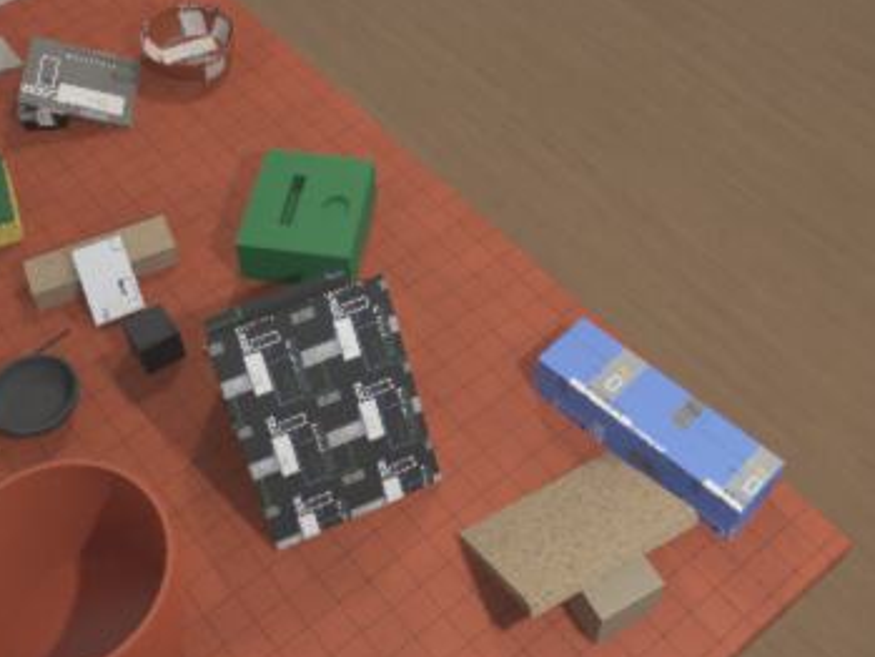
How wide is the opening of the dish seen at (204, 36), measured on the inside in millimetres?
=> 101 mm.
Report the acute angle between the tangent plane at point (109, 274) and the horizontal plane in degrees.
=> 32°.
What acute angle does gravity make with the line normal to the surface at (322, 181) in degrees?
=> 0°.
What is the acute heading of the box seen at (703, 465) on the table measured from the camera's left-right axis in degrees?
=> 44°.
